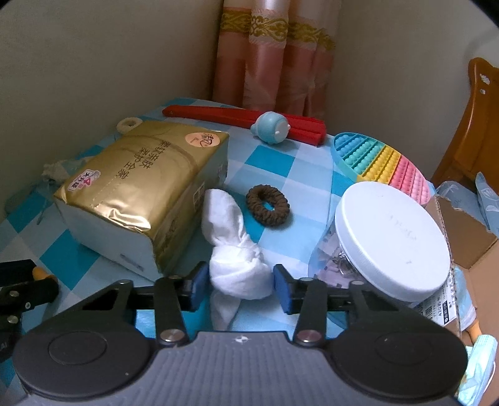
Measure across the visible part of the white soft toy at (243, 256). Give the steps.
True size ≈ 3.4 cm
Endpoints: (210, 260), (262, 254)
Apparent size = √((262 − 210)² + (260 − 254)²) = 52 px
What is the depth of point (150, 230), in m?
0.117
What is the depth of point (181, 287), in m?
0.105
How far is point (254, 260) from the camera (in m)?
0.140
